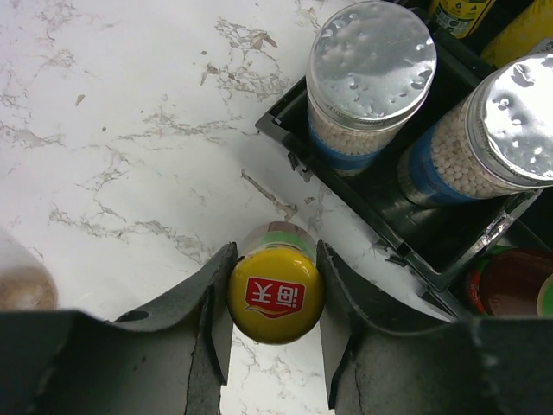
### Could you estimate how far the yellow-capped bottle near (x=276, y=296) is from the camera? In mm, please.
Somewhere near 112 mm.

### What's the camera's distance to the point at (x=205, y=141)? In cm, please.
Estimated at 31.1 cm.

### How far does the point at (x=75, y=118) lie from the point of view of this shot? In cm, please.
Its depth is about 31.9 cm.

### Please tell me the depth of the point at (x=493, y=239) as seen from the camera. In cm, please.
21.1 cm from the camera.

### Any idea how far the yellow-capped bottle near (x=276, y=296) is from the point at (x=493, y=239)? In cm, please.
That's roughly 16.8 cm.

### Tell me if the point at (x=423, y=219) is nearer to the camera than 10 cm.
Nope.

